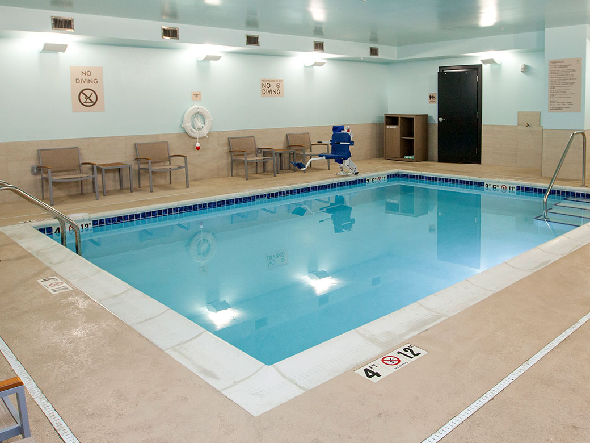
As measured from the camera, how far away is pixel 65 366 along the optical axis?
9.16 feet

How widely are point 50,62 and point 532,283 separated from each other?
22.4 feet

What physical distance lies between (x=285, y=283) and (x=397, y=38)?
640cm

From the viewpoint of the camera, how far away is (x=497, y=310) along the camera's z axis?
10.5 feet

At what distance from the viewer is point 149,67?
28.6ft

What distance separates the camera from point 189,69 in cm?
912

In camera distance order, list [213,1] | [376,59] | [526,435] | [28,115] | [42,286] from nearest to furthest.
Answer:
[526,435] → [42,286] → [213,1] → [28,115] → [376,59]

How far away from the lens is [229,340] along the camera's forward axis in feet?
12.1

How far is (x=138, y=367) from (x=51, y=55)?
6.33 meters

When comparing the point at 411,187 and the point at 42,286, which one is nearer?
the point at 42,286

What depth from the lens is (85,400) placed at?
2.46 m

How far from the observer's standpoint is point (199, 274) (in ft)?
16.6

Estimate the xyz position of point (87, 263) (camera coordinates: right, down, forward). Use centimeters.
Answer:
(-159, 32, 458)

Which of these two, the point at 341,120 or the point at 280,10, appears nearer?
the point at 280,10

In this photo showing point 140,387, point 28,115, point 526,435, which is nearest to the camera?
point 526,435

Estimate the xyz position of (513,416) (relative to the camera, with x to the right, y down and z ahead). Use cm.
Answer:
(84, 75, 212)

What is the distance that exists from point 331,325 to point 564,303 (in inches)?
58.7

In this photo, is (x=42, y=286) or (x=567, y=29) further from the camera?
(x=567, y=29)

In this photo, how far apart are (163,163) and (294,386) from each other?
712cm

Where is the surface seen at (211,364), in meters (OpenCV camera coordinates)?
(-0.38, 0.67, 2.72)

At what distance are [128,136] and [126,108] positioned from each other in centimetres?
40

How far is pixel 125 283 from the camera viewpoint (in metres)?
4.00

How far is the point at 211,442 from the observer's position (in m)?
2.09
